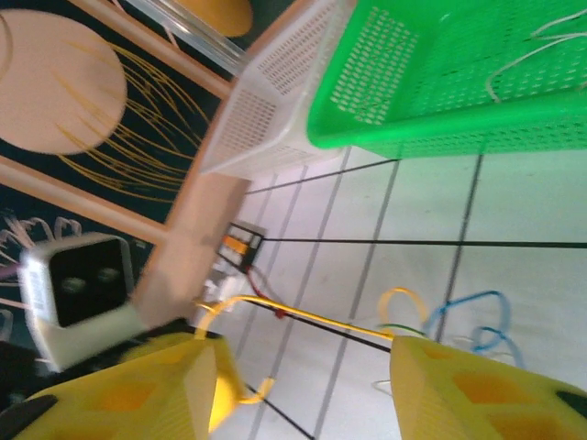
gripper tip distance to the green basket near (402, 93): 405 mm.
